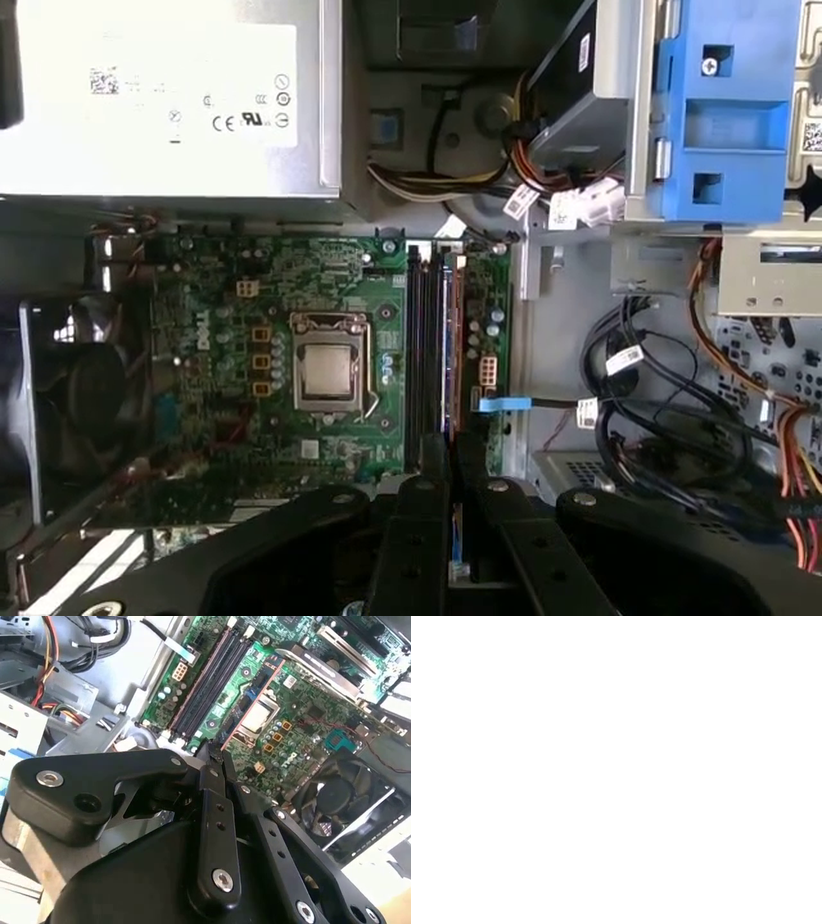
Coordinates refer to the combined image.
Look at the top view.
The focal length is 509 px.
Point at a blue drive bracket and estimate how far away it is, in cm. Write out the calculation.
Pixel: (720, 116)
Edges: (655, 103), (790, 116)
Size in pixels = √((790 − 655)² + (116 − 103)²) = 136 px
Actual size ≈ 4.5 cm
Distance from the camera = focal length × actual size ÷ size in pixels = 509 × 4.5 ÷ 136 = 16.8 cm
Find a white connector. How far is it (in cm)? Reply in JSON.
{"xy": [486, 372], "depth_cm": 33.0}
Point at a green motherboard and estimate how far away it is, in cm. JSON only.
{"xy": [206, 281], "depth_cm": 33.3}
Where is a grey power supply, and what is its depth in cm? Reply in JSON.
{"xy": [167, 91], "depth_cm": 18.3}
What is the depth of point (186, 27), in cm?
18.0
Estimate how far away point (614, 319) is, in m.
0.343
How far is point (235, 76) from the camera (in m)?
0.182
